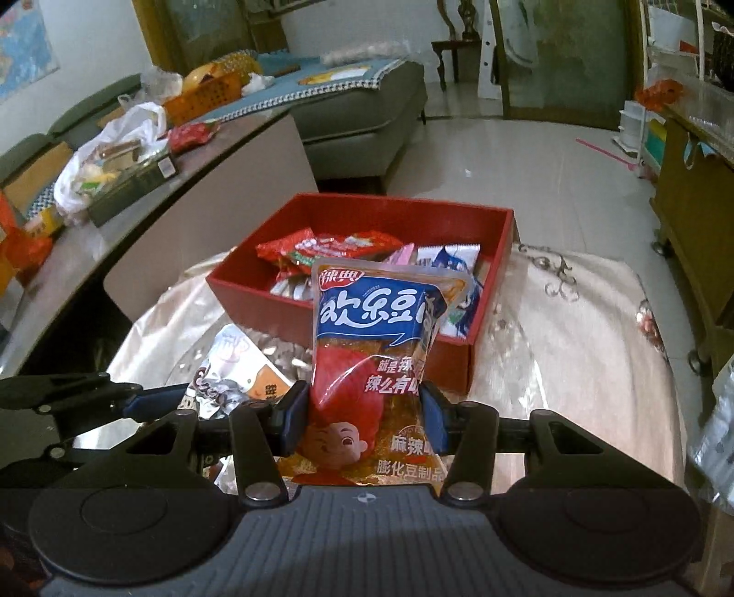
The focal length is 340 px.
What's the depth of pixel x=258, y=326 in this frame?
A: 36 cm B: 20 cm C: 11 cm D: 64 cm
A: 36 cm
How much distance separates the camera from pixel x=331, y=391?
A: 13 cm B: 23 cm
A: 13 cm
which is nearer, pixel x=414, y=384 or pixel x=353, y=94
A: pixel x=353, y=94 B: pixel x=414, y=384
B: pixel x=414, y=384
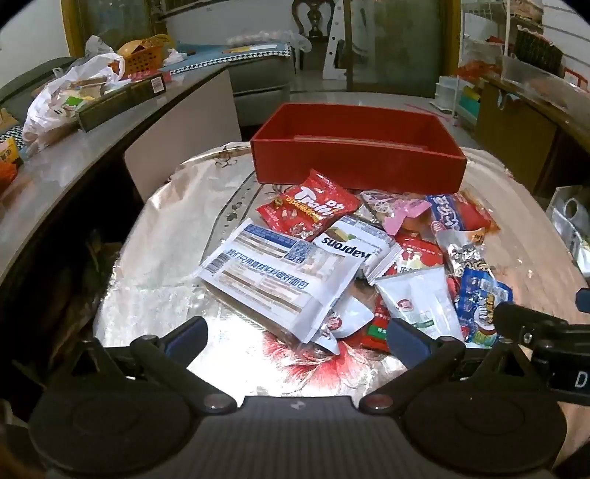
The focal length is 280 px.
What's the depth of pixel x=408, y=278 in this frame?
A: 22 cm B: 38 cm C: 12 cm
A: 22 cm
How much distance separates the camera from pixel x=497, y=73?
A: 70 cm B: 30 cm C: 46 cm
A: 70 cm
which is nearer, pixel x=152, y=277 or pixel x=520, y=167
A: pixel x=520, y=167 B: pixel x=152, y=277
B: pixel x=152, y=277
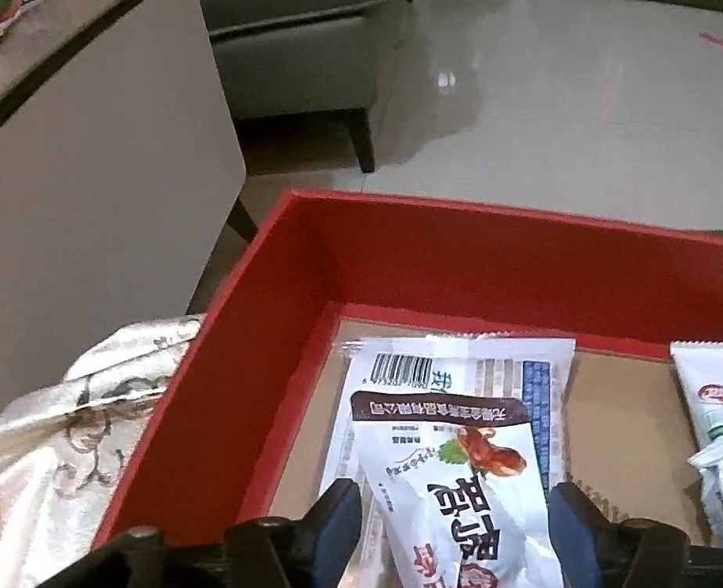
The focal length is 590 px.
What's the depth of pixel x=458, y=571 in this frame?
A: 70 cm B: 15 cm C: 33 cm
B: 15 cm
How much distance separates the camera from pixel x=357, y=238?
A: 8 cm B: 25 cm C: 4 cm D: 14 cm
B: 25 cm
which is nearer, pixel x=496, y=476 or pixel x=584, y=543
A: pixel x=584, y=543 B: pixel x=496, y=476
A: pixel x=584, y=543
